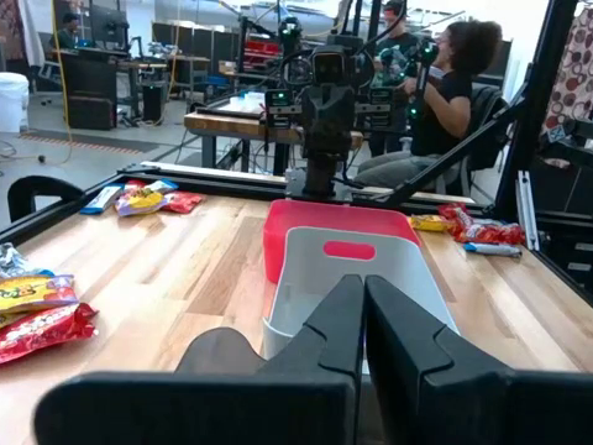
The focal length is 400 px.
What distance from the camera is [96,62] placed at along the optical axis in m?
4.975

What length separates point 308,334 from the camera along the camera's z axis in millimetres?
71

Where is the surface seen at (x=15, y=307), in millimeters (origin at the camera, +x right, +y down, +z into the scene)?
(-249, 75, 373)

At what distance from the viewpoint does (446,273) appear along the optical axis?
536 mm

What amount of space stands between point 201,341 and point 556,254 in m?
0.752

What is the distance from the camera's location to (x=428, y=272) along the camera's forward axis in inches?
14.54

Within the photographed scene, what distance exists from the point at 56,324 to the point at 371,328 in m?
0.350

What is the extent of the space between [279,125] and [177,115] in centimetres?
548.5

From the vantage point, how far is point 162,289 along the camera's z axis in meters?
0.451

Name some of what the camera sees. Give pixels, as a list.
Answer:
- person (457, 85)

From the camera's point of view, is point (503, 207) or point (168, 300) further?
point (503, 207)

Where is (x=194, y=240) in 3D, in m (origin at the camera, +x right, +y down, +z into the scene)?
(-0.141, 0.025, 0.574)

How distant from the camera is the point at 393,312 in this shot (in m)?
0.079

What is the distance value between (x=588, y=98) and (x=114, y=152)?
4384 mm

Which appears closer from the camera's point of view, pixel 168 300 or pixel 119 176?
pixel 168 300

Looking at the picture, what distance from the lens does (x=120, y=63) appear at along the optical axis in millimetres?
5038

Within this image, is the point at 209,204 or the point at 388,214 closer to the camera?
the point at 388,214

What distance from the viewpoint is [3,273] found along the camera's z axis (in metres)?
0.443
